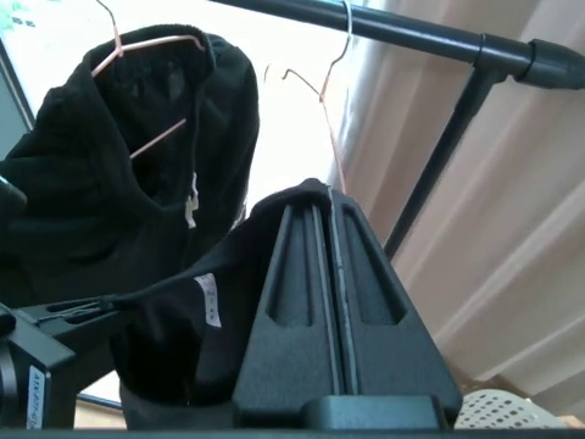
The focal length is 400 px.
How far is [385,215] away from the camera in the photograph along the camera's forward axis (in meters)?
0.77

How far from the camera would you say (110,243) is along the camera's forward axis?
1.490 ft

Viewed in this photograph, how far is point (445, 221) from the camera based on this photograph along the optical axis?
781 mm

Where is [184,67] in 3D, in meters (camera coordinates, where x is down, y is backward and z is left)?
(-0.176, -0.455, 0.125)

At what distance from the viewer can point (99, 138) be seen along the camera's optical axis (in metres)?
0.39

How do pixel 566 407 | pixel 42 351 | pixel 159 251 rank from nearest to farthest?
pixel 42 351 < pixel 159 251 < pixel 566 407

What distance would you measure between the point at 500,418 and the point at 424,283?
18.97 inches

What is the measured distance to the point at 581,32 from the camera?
504mm

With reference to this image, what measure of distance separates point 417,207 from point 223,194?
31.2 cm

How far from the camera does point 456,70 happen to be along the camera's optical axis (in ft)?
1.80

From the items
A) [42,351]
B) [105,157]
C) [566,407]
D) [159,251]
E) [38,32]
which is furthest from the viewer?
[566,407]

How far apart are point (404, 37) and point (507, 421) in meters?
1.11

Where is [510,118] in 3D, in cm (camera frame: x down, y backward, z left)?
(-15.9, -61.8, -34.4)

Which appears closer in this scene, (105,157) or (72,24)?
(105,157)

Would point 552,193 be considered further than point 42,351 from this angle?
Yes

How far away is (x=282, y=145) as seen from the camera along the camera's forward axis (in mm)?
944

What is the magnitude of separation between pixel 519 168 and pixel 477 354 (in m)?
0.57

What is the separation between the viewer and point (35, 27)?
847mm

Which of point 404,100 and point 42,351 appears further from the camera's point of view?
point 404,100

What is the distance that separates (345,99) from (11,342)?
531 millimetres

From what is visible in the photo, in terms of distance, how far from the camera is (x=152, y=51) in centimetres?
41.7

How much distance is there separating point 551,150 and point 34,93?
1.14 meters

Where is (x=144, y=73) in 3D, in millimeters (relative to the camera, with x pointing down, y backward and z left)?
(-155, -418, 157)
